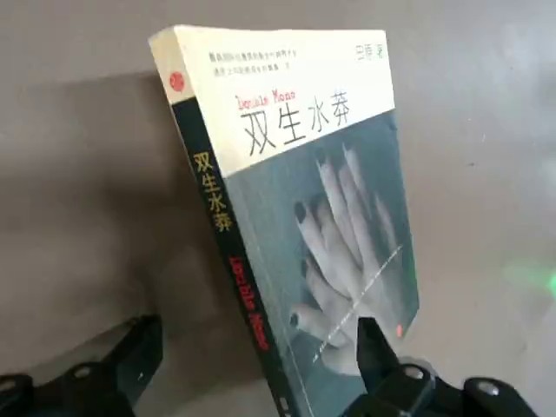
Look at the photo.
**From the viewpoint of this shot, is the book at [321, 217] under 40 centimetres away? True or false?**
True

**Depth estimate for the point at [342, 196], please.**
Roughly 18.1 centimetres

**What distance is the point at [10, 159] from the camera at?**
Roughly 11.3 centimetres

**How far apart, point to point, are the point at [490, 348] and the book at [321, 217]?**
Roughly 40.3 centimetres

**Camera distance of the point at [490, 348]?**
Roughly 42.9 centimetres

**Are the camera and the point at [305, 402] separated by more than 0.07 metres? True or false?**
True

